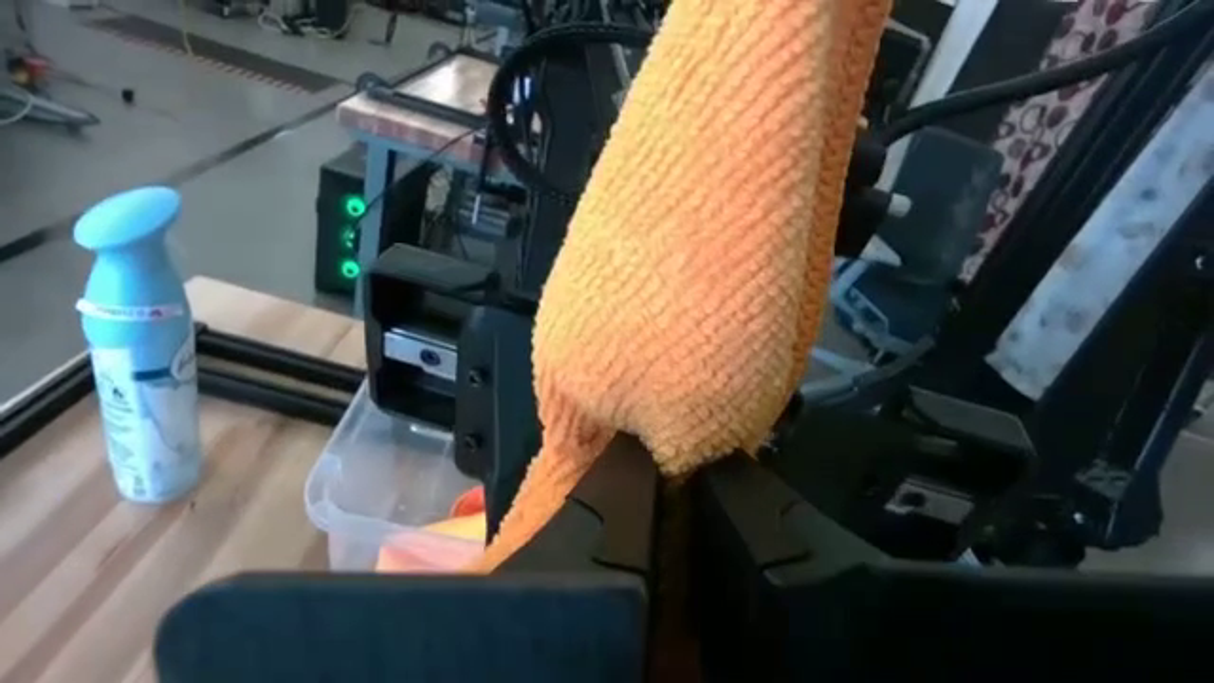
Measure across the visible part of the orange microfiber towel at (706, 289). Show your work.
Actual size ≈ 4.1 cm
Opposite edges: (558, 255), (819, 315)
Apparent size = √((819 - 558)² + (315 - 255)²) = 268 px
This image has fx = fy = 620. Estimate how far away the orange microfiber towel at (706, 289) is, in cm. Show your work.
Distance from the camera = focal length · actual size / apparent size = 620 · 4.1 / 268 = 9.5 cm
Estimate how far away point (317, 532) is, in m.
0.501
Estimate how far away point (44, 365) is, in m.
1.663
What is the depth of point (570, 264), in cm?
9.5
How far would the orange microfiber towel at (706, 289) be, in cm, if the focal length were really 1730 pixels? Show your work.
Distance from the camera = focal length · actual size / apparent size = 1730 · 4.1 / 268 = 26.5 cm
